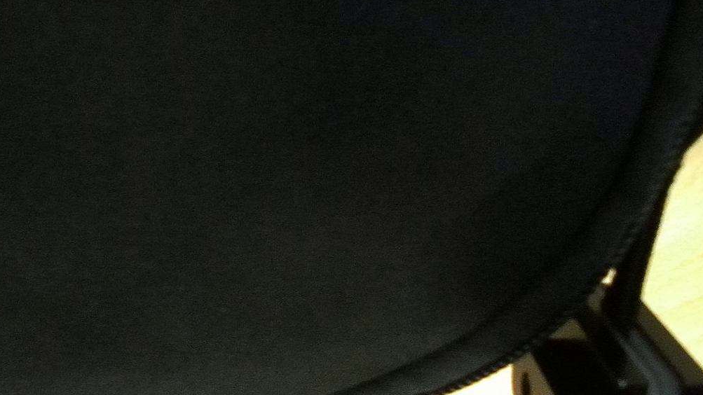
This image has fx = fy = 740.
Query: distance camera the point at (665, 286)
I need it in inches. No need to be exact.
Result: 8 inches
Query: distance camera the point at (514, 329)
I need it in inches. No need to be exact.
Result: 5 inches
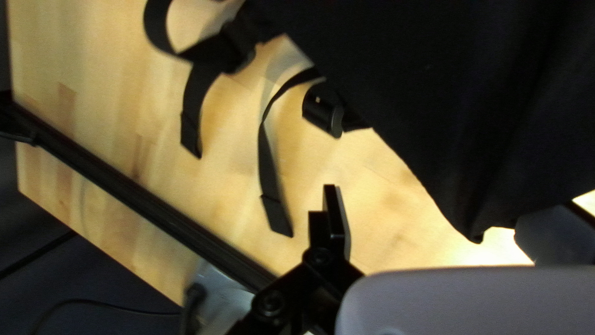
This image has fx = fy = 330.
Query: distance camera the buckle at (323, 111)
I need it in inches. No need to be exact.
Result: 10 inches
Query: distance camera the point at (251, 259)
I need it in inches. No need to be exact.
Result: 15 inches
